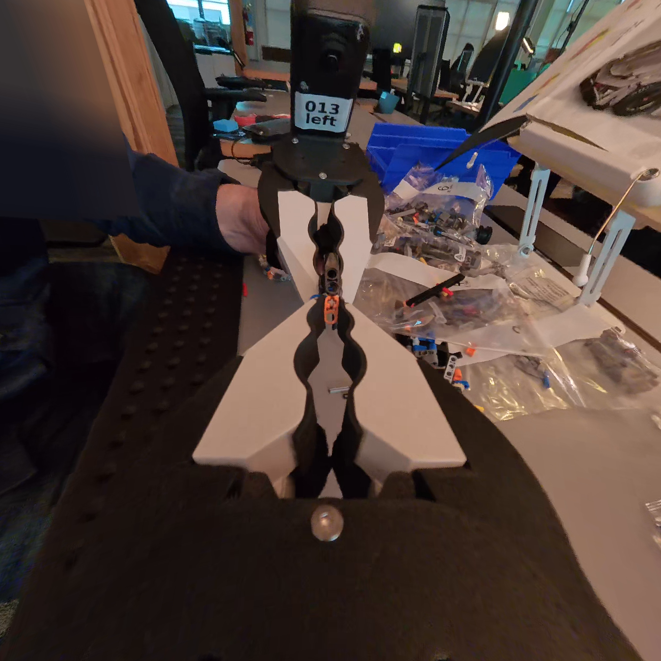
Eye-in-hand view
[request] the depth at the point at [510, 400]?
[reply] 272 mm
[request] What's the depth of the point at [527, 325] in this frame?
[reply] 324 mm
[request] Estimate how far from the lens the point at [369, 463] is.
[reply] 72 mm
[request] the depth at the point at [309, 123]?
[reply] 206 mm
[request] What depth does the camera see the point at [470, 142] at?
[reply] 503 mm
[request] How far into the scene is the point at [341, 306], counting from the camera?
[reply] 124 mm
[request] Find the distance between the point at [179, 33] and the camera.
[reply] 1244 mm
